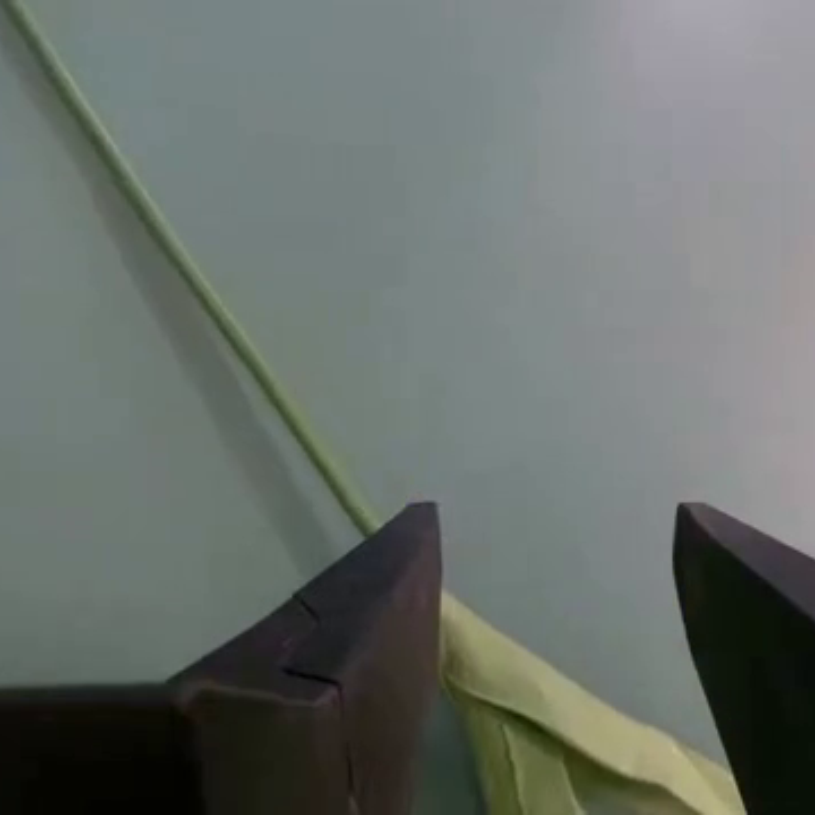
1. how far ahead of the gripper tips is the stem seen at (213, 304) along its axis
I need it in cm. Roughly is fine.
It's 6 cm.
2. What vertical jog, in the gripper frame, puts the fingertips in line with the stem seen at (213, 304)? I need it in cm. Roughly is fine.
The gripper should go 2 cm up.
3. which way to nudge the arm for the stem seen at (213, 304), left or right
My answer: left.
